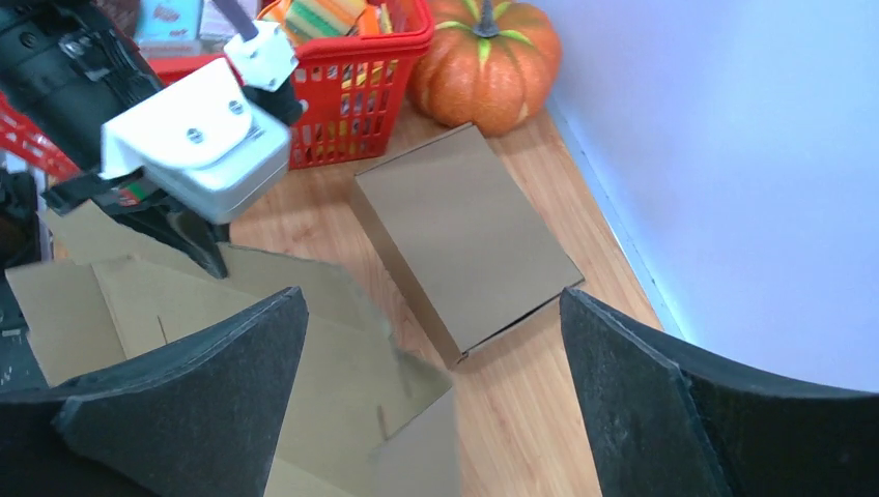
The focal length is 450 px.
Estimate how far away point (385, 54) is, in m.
0.422
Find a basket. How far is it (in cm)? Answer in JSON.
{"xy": [352, 72], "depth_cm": 44.7}
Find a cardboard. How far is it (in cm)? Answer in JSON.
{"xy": [480, 266], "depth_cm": 53.0}
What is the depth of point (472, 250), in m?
0.537
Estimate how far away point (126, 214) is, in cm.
25.0
